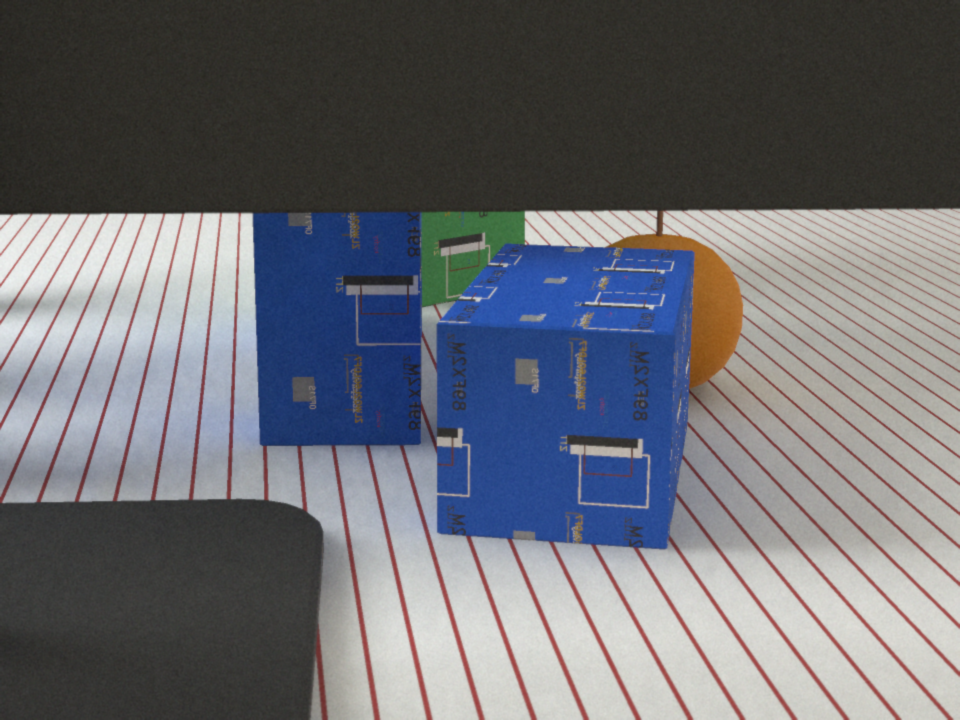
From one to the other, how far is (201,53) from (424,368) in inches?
12.32

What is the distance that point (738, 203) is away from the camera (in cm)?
37.7

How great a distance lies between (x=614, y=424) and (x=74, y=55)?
18.7 cm

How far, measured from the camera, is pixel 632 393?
1.500 ft

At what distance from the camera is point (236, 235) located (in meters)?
0.950

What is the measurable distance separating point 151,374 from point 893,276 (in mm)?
407

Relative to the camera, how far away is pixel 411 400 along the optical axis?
558 mm

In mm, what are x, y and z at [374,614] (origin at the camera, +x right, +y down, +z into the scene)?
(-28, 68, 423)

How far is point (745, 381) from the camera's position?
2.117 ft

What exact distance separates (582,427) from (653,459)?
0.074 feet

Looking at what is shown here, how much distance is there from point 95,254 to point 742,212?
1.359ft

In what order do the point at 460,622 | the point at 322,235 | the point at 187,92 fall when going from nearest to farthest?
the point at 187,92, the point at 460,622, the point at 322,235

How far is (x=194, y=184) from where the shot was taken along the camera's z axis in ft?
1.207

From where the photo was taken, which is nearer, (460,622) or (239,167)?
(239,167)

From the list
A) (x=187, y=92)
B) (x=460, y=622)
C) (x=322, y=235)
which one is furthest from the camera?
(x=322, y=235)

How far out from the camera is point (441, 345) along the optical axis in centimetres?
46.4

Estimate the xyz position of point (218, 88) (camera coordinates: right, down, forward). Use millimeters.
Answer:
(-60, -62, 363)

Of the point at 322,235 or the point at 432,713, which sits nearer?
the point at 432,713

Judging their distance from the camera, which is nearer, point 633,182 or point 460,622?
point 633,182

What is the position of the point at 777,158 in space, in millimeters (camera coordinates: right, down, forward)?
(70, -47, 375)

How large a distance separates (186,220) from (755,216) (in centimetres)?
36.2

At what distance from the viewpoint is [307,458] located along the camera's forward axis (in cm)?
54.8

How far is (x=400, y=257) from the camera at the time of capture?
1.786 feet
